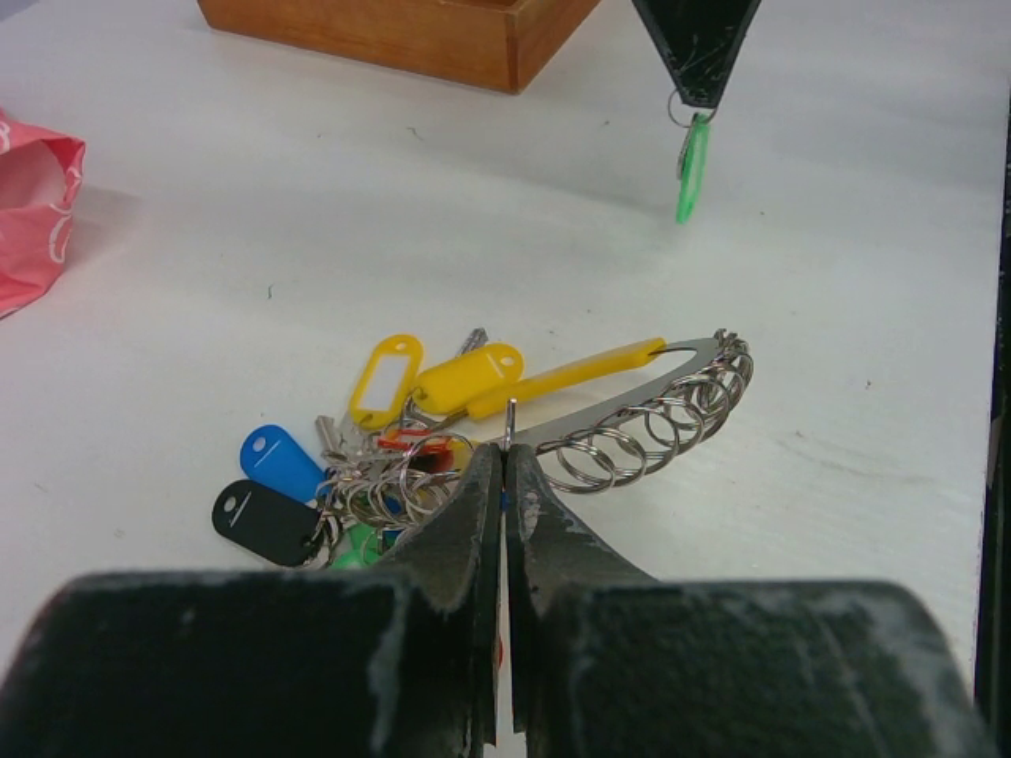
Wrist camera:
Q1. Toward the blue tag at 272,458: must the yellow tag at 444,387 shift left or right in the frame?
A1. Left

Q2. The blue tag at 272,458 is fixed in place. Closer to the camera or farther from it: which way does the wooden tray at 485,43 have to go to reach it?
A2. Closer

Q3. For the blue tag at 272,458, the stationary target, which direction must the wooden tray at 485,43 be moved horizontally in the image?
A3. Left

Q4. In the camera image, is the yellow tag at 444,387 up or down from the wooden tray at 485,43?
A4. Down

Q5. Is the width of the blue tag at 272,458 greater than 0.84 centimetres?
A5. Yes

